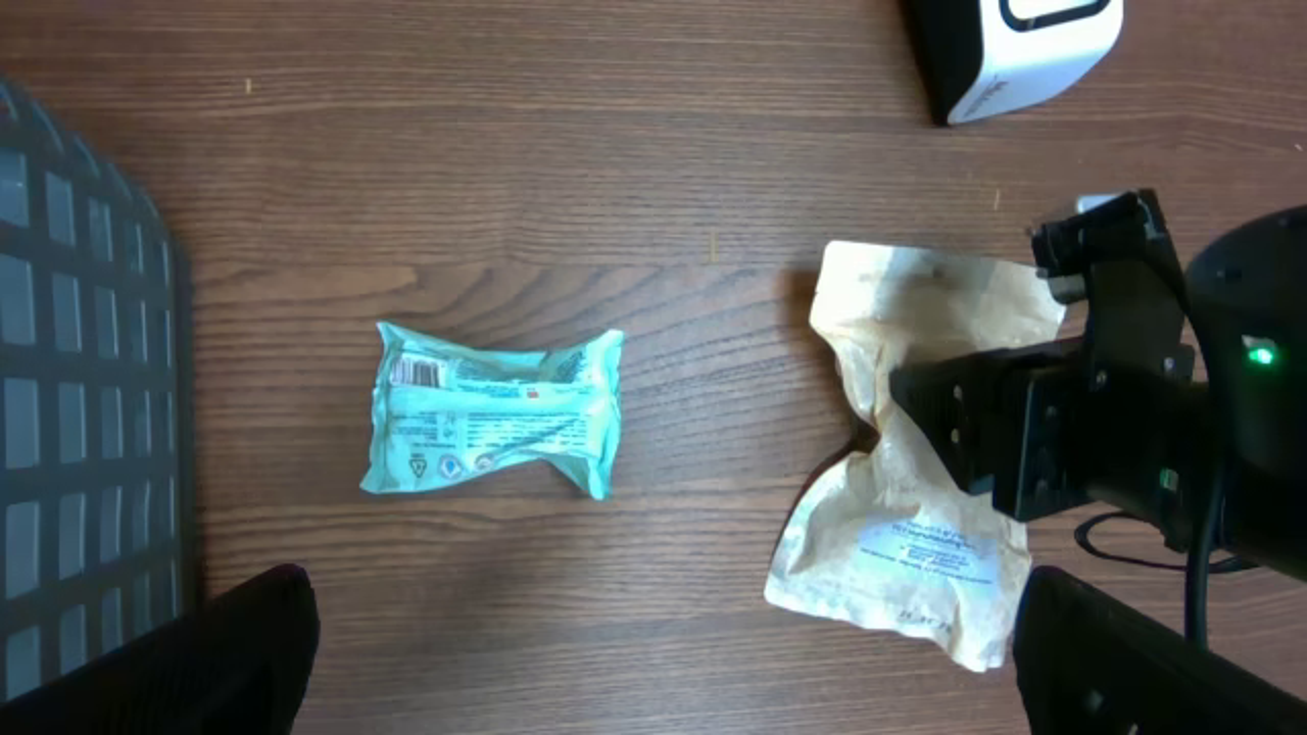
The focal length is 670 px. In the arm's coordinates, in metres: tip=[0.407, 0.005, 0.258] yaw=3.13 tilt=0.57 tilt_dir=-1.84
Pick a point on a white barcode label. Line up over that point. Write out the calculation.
White barcode label: pixel (415, 370)
Spot straight below the gripper: (577, 483)
Gap right in the picture ≈ -0.079 m
Gap up in the picture ≈ 0.054 m
Picture right, in the arm's axes = (cos(yaw), sin(yaw)) = (cos(3.13), sin(3.13)) = (-1.000, 0.012)
Picture up, in the arm's axes = (-sin(yaw), cos(yaw)) = (-0.012, -1.000)
Move = gap right × picture right + gap up × picture up = -0.079 × (-1.000, 0.012) + 0.054 × (-0.012, -1.000) = (0.078, -0.055) m
New position = tip + move = (0.407, 0.005) + (0.078, -0.055) = (0.485, -0.050) m
Length of the move = √(0.078² + (-0.055)²) = 0.095 m
Already lined up (within 0.02 m)? 0.095 ≥ 0.02, so no
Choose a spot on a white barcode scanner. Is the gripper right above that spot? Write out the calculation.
White barcode scanner: pixel (1005, 50)
Spot straight below the gripper: (577, 483)
Gap right in the picture ≈ 0.218 m
Gap up in the picture ≈ 0.228 m
Picture right, in the arm's axes = (cos(yaw), sin(yaw)) = (cos(3.13), sin(3.13)) = (-1.000, 0.012)
Picture up, in the arm's axes = (-sin(yaw), cos(yaw)) = (-0.012, -1.000)
Move = gap right × picture right + gap up × picture up = 0.218 × (-1.000, 0.012) + 0.228 × (-0.012, -1.000) = (-0.221, -0.225) m
New position = tip + move = (0.407, 0.005) + (-0.221, -0.225) = (0.186, -0.220) m
Length of the move = √((-0.221)² + (-0.225)²) = 0.315 m
Lined up (within 0.02 m)? 0.315 ≥ 0.02, so no
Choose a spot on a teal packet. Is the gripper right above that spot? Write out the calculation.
Teal packet: pixel (478, 411)
Spot straight below the gripper: (577, 483)
Gap right in the picture ≈ -0.047 m
Gap up in the picture ≈ 0.034 m
Picture right, in the arm's axes = (cos(yaw), sin(yaw)) = (cos(3.13), sin(3.13)) = (-1.000, 0.012)
Picture up, in the arm's axes = (-sin(yaw), cos(yaw)) = (-0.012, -1.000)
Move = gap right × picture right + gap up × picture up = -0.047 × (-1.000, 0.012) + 0.034 × (-0.012, -1.000) = (0.047, -0.035) m
New position = tip + move = (0.407, 0.005) + (0.047, -0.035) = (0.454, -0.030) m
Length of the move = √(0.047² + (-0.035)²) = 0.059 m
Lined up (within 0.02 m)? 0.059 ≥ 0.02, so no
